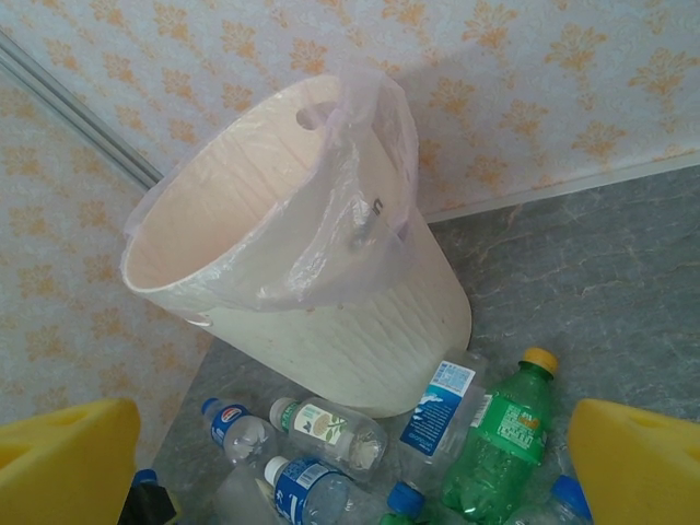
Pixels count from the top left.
<question>If the items were numbered upward starting from the bottom of the picture, which of the yellow cap at pixel x=538, y=356 or the green bottle at pixel x=485, y=481 gets the larger number?</question>
<answer>the yellow cap</answer>
<question>After mirroring the image top-to-bottom, which would appear higher, the yellow cap at pixel x=538, y=356 or the green bottle at pixel x=485, y=481?</question>
<answer>the green bottle</answer>
<question>During a left-to-right gripper sweep in the camera's view, is the green bottle at pixel x=485, y=481 reached before or after the gripper's present spot?</question>
<answer>after</answer>
